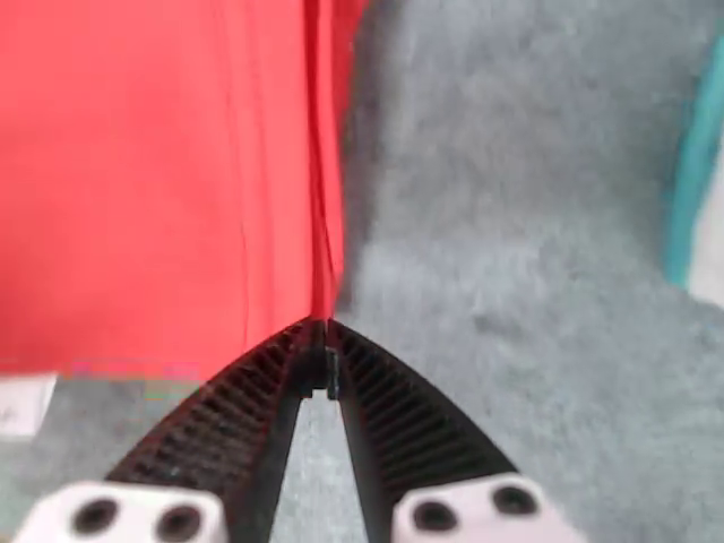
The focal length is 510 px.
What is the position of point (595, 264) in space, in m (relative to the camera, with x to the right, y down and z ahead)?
(0.068, -0.001, 0.147)

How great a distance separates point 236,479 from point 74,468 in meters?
0.16

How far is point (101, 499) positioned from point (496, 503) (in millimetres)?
57

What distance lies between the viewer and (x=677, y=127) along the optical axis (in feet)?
0.41

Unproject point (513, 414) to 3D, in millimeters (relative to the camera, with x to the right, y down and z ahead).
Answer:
(55, 52, 181)

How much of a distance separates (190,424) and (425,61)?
9.2 cm

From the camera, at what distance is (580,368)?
168 millimetres

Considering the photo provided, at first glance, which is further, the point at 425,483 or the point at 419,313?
the point at 419,313

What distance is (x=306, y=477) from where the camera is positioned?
0.20 m

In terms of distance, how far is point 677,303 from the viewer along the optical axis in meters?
0.15

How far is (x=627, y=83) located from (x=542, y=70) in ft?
0.07

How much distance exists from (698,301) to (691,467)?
8.2cm

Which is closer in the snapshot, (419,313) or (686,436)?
(419,313)

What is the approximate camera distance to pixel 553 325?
0.521ft

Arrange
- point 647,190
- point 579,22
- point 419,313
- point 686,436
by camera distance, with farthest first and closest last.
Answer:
1. point 686,436
2. point 419,313
3. point 647,190
4. point 579,22

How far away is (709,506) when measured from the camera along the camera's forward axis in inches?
8.17

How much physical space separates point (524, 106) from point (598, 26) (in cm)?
2.2

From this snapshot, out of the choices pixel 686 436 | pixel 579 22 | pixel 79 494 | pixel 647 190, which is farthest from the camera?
pixel 686 436

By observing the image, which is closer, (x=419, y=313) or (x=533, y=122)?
(x=533, y=122)

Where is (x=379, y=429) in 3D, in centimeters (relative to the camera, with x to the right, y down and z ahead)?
(0.4, 3.0, 9.4)

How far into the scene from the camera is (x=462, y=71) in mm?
120

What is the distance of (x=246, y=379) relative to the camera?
0.348ft

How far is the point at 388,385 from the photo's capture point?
107mm
